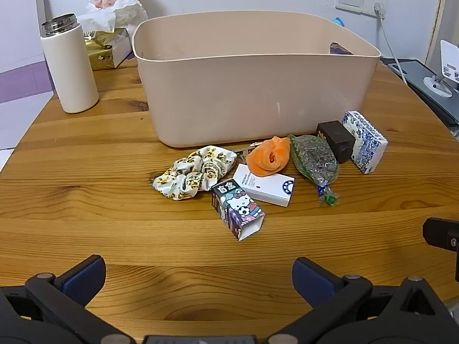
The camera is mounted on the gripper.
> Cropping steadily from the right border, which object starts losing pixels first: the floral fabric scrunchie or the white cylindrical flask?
the floral fabric scrunchie
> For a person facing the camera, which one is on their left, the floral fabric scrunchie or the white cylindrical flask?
the floral fabric scrunchie
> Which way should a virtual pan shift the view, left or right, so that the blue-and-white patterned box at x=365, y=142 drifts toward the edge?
left
